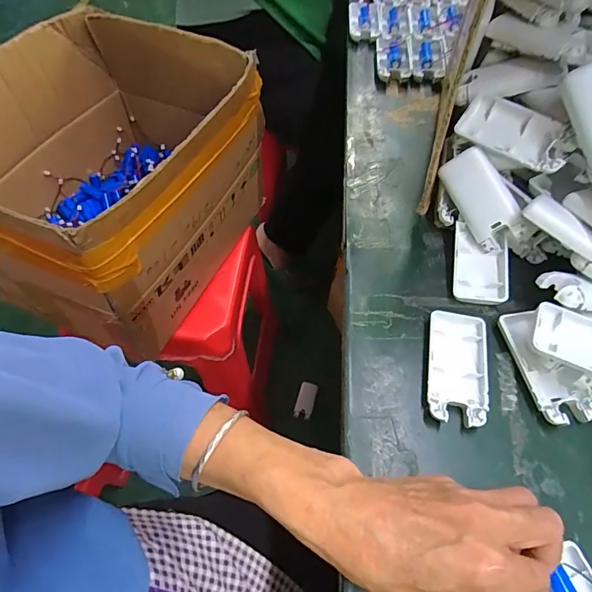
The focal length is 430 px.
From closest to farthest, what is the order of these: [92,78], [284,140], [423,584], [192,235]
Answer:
[423,584] < [192,235] < [92,78] < [284,140]

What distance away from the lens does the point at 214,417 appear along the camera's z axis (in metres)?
0.289

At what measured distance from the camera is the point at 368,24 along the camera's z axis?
58.8 centimetres

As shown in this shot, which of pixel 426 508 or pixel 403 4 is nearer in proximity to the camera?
pixel 426 508

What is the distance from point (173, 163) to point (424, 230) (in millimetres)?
269

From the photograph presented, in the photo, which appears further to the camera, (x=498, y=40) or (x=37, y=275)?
(x=37, y=275)

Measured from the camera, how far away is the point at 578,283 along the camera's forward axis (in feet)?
1.118

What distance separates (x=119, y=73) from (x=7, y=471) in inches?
26.96

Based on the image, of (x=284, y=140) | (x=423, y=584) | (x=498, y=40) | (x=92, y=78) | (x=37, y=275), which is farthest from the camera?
(x=284, y=140)

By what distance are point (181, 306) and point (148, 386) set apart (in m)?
0.340

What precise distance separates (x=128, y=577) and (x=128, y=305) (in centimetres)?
28.5

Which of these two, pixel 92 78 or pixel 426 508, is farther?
pixel 92 78

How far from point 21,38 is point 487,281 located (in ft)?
2.163

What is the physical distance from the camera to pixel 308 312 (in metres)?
1.227

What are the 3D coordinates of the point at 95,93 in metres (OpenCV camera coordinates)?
(-0.328, -0.333, 0.704)

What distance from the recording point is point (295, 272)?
1186 millimetres

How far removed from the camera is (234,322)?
0.709 m

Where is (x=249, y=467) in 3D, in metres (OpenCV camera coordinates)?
(-0.028, 0.103, 0.258)

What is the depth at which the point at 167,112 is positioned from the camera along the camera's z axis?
0.749 m

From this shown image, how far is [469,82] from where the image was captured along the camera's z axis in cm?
39.5

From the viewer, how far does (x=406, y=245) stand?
42.0 cm

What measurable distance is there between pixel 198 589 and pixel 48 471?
0.750ft

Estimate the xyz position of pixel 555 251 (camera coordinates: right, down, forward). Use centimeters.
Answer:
(23.9, -4.1, 39.6)
